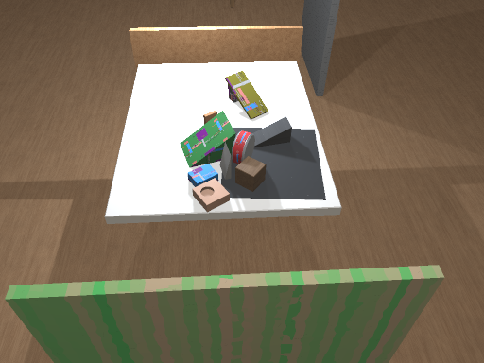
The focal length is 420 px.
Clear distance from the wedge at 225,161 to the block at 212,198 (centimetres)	3.1 cm
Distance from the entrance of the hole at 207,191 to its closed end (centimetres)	0.9 cm
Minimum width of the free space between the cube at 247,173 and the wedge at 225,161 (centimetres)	1.9 cm
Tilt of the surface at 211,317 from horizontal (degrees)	90 degrees
